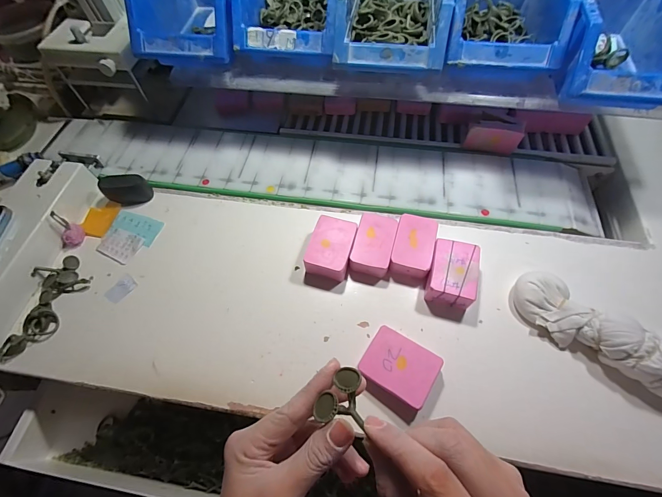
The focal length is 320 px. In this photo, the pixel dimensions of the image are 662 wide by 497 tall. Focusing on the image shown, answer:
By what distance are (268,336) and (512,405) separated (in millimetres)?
259

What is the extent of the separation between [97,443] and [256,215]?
35.1 centimetres

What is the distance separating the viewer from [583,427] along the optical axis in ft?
1.011

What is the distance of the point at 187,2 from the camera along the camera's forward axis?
46.7 centimetres

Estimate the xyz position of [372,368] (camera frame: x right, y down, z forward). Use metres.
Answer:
(0.041, 0.119, 0.318)

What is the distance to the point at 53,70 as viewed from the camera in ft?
1.595

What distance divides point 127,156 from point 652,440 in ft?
2.331

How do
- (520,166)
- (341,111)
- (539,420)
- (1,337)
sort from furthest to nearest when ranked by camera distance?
(341,111) > (520,166) > (1,337) > (539,420)

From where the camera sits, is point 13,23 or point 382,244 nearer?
point 382,244

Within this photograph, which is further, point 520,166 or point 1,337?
point 520,166

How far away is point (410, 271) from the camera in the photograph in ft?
1.224

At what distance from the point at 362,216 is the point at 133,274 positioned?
0.293m

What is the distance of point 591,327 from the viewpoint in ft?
1.051

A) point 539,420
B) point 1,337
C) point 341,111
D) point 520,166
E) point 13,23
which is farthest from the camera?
point 13,23

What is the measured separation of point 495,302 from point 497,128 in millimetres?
241

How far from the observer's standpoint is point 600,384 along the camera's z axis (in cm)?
32.3

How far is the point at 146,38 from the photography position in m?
0.391

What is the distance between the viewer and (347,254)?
370 mm

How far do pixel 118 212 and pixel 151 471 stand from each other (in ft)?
1.093

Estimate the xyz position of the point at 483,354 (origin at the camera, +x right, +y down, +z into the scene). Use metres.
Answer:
(0.163, 0.113, 0.342)

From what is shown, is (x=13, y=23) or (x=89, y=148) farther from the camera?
(x=13, y=23)

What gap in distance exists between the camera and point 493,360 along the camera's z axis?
0.338 meters

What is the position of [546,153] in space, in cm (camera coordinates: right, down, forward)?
(32.3, -14.2, 48.1)
